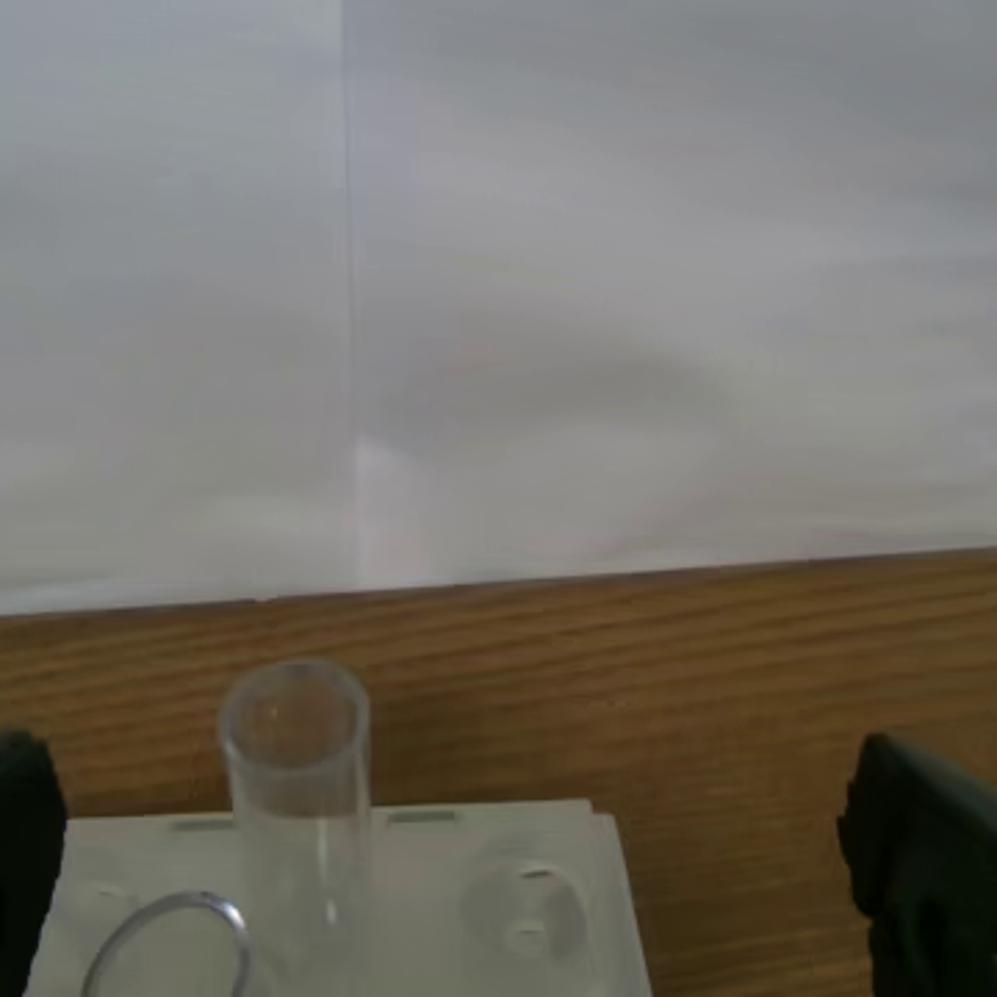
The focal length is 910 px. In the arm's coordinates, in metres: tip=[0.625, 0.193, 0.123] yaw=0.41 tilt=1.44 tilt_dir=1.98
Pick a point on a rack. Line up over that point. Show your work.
Rack: at (483, 901)
Spot straight below the gripper: (449, 982)
Gap right in the image ≈ 0.005 m
Gap up in the image ≈ 0.012 m
Image right, in the arm's axes = (cos(yaw), sin(yaw)) = (cos(0.41), sin(0.41)) = (0.917, 0.399)
Image up, in the arm's axes = (-sin(yaw), cos(yaw)) = (-0.399, 0.917)
Move = gap right × image right + gap up × image up = 0.005 × (0.917, 0.399) + 0.012 × (-0.399, 0.917) = (0.000, 0.013) m
New position = tip + move = (0.625, 0.193) + (0.000, 0.013) = (0.625, 0.206) m
Distance to move = √(0.000² + 0.013²) = 0.013 m
Lined up to begin with (within 0.02 m)? 0.013 < 0.02, so yes
